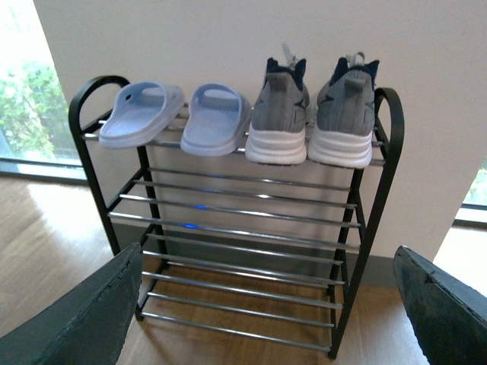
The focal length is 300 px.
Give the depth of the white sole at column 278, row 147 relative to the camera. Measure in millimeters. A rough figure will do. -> Approx. 376 millimeters
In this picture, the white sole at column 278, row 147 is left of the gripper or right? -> Right
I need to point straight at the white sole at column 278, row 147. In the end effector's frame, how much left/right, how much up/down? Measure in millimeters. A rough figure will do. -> Right by 34 millimeters / down by 78 millimeters
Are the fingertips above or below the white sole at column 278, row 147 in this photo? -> Below
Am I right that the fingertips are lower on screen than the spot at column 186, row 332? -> No
